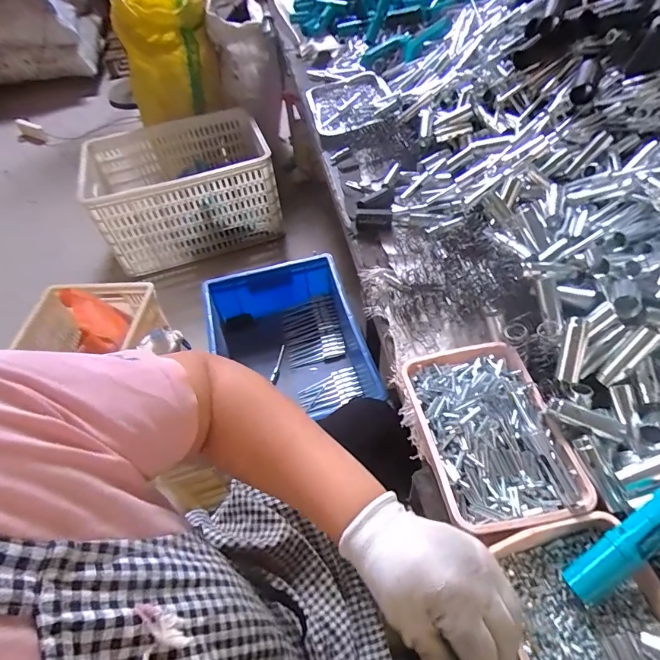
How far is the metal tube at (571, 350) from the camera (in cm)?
44.8
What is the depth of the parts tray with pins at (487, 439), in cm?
45.3
